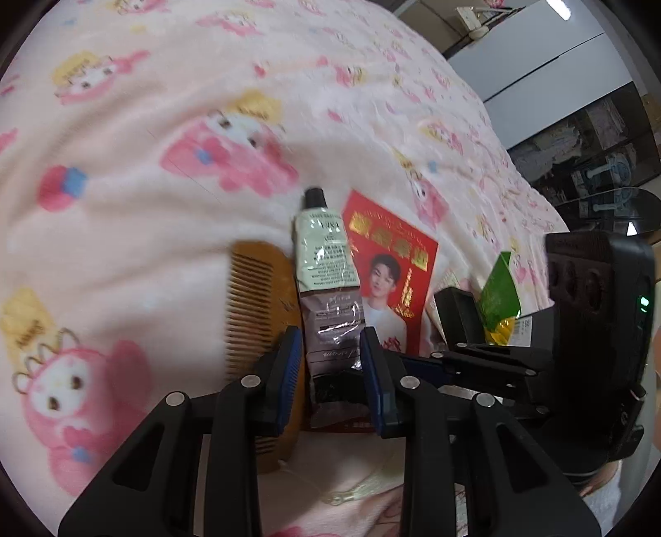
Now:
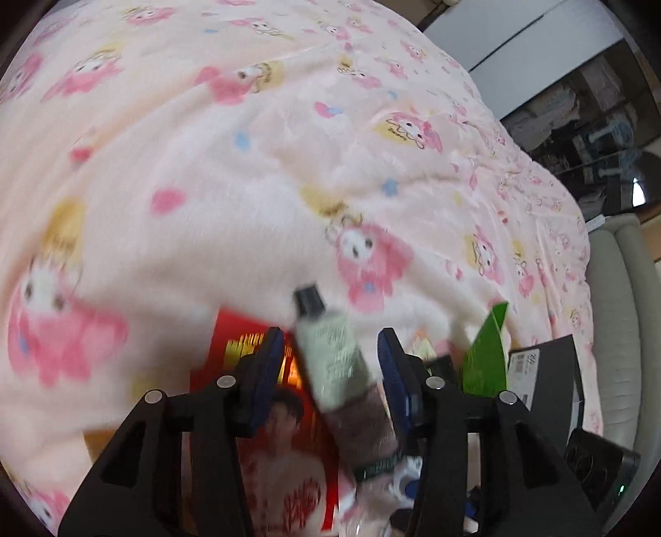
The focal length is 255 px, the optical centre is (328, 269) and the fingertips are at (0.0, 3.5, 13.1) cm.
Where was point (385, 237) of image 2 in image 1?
[433, 191]
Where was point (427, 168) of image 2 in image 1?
[455, 162]
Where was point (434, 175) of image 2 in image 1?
[458, 169]
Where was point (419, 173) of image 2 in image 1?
[450, 163]
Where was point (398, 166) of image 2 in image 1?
[438, 155]
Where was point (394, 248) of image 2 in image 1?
[437, 200]
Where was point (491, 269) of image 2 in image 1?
[494, 246]
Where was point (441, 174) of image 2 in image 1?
[462, 170]
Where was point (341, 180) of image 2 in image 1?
[406, 153]
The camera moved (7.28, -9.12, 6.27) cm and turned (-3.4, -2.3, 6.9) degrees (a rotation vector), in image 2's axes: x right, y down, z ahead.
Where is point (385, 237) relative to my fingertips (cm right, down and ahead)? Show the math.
In image 1: (433, 191)
Lens distortion: too large to triangulate
Depth: about 18.9 cm
Right of the camera = (x - centre x) * depth / focal length = (385 - 328) * 18.9 / 255 = 4.2 cm
Down from the camera = (y - centre y) * depth / focal length = (237 - 269) * 18.9 / 255 = -2.4 cm
From the fingertips = (right, down, depth) - fingertips = (4.2, -2.4, 18.9) - (0.0, 3.5, 13.1) = (4.2, -5.9, 5.8) cm
Between the fingers? no
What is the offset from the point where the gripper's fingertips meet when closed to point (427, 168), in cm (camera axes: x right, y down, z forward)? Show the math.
In image 1: (455, 162)
Lens distortion: too large to triangulate
Depth: about 24.3 cm
Right of the camera: about 10.6 cm
Down from the camera: about -10.9 cm
From the fingertips = (right, down, depth) - fingertips = (10.6, -10.9, 24.3) - (0.0, 3.5, 13.1) = (10.6, -14.4, 11.2) cm
Between the fingers? no
